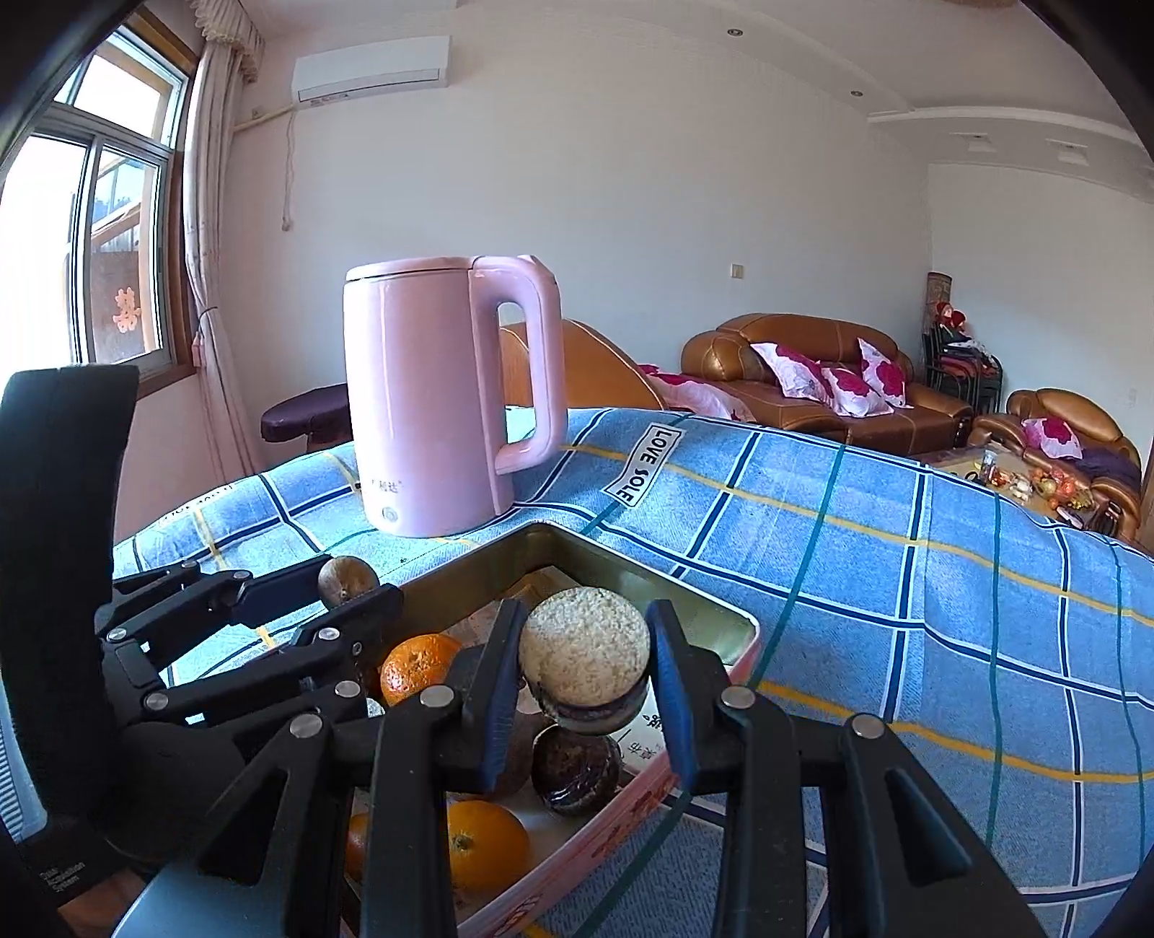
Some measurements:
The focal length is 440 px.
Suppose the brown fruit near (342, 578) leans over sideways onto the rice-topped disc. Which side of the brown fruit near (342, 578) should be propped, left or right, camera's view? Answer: right
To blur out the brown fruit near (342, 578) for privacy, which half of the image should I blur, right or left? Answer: left
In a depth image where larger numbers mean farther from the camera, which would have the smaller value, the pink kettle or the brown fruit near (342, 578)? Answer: the brown fruit
